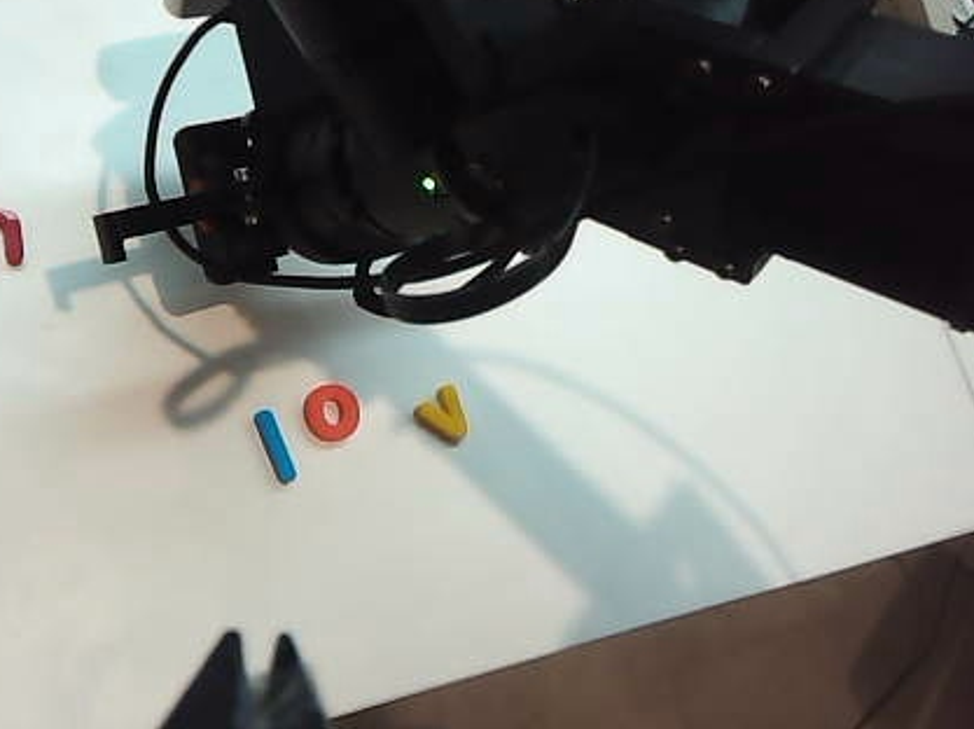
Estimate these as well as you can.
What's the approach-axis offset to the blue bar at x=274, y=445 from the fingertips, in centimeters? Roughly is fine. -> 28
How far do the fingertips need to slide left or right to match up with the yellow letter at x=442, y=414, in centimeters? Roughly is fine. Use signs: + is right. -> 4
The yellow letter at x=442, y=414 — how far ahead of the fingertips along the approach axis, in centimeters? Roughly is fine. -> 32
